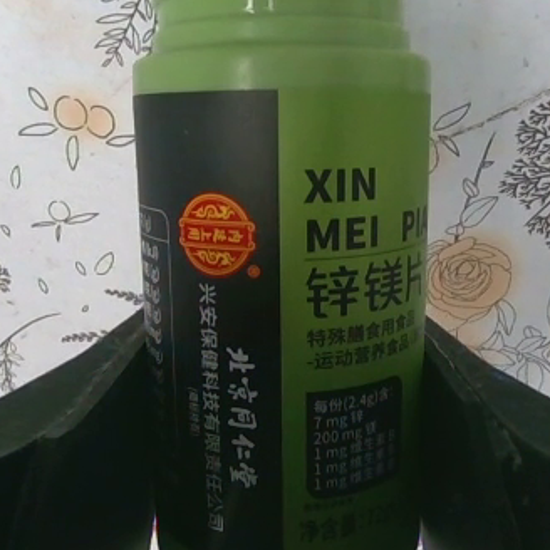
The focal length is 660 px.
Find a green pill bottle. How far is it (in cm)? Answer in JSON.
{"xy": [282, 88], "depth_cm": 8.7}
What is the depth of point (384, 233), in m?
0.096
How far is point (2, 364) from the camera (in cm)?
22.7
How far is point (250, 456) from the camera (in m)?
0.097
